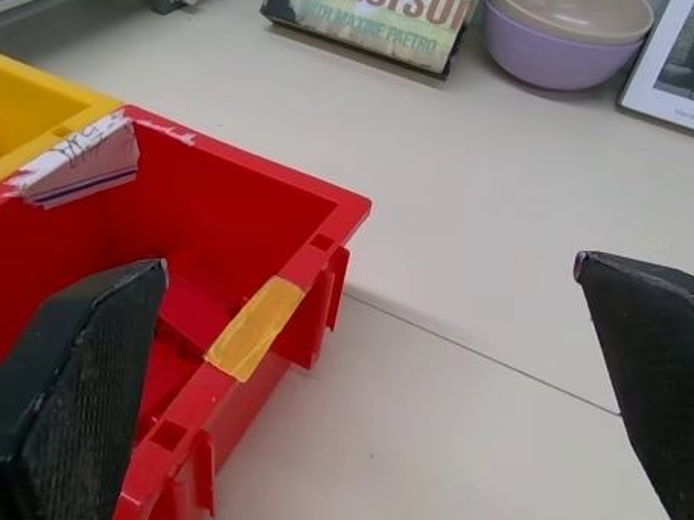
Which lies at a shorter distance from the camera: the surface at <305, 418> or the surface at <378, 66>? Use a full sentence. Checking the surface at <305, 418> against the surface at <378, 66>, the one with less depth is the surface at <305, 418>.
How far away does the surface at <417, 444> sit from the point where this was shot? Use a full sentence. The estimated depth of the surface at <417, 444> from the camera is 10.5 in.
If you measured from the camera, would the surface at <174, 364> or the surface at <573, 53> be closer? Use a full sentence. Comparing the surface at <174, 364> with the surface at <573, 53>, the nearer to the camera is the surface at <174, 364>.
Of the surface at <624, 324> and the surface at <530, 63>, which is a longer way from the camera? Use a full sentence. Given the surface at <624, 324> and the surface at <530, 63>, the farther one from the lens is the surface at <530, 63>.
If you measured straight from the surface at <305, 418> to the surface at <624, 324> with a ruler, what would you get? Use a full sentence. The distance of the surface at <305, 418> from the surface at <624, 324> is about 7.6 in.
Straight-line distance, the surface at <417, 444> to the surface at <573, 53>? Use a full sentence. The distance separating the surface at <417, 444> and the surface at <573, 53> is roughly 14.6 in.
